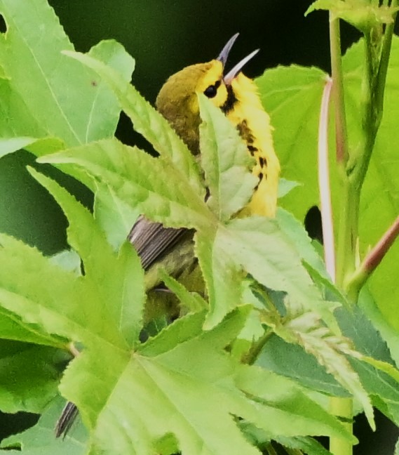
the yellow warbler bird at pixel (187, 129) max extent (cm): 11.2
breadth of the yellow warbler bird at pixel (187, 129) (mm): 38
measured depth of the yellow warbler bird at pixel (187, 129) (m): 0.319
